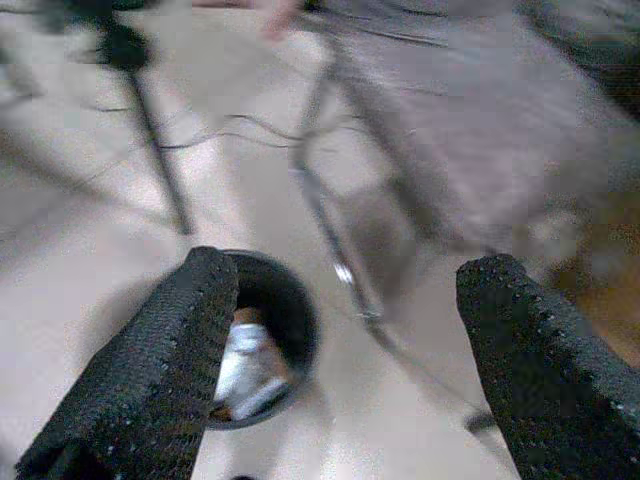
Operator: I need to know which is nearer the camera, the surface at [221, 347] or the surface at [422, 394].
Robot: surface at [221, 347]
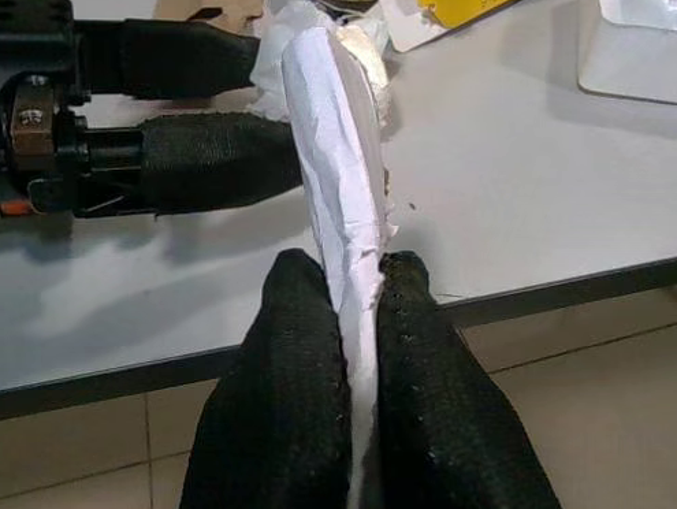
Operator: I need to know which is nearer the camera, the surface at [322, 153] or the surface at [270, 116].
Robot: surface at [322, 153]
